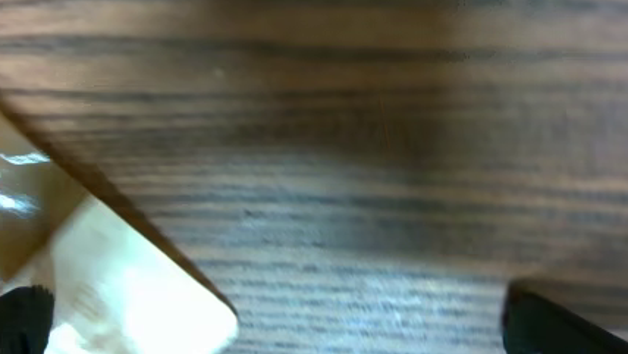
is point (75, 341) behind point (223, 27) depth-wise Answer: Yes
Tell which is farther away: point (172, 323) or point (570, 156). Answer: point (172, 323)
How long would a straight line from point (564, 326) to point (528, 348) be in centimetres? Digits only. Answer: 1.2
Which one is deeper in the image, point (564, 326) or point (90, 269)? Answer: point (90, 269)
Tell me the distance between the camera and point (528, 348). [centimetres] Digits only. Answer: 9.2
